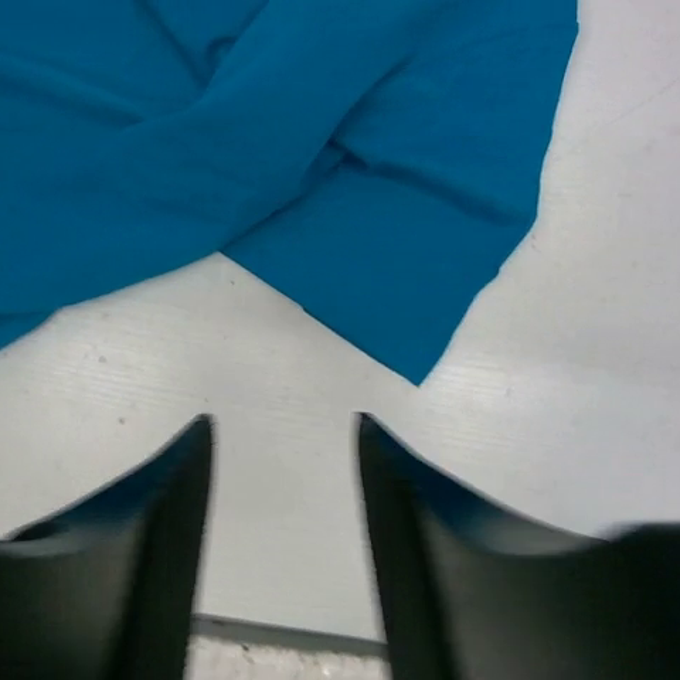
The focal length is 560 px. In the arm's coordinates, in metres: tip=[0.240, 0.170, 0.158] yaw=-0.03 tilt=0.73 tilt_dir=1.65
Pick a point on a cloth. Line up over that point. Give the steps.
Cloth: at (36, 156)
Going straight down, the gripper lands at: (316, 339)
Gap right in the image ≈ -0.145 m
Gap up in the image ≈ 0.095 m
Image right, in the arm's axes = (cos(yaw), sin(yaw)) = (cos(-0.03), sin(-0.03)) = (1.000, -0.030)
Image up, in the arm's axes = (-sin(yaw), cos(yaw)) = (0.030, 1.000)
Move = gap right * image right + gap up * image up = -0.145 * (1.000, -0.030) + 0.095 * (0.030, 1.000) = (-0.142, 0.099) m
New position = tip + move = (0.240, 0.170) + (-0.142, 0.099) = (0.098, 0.269) m
Distance to move = sqrt((-0.142)^2 + 0.099^2) = 0.173 m
Lined up to begin with (within 0.02 m)? 0.173 >= 0.02, so no
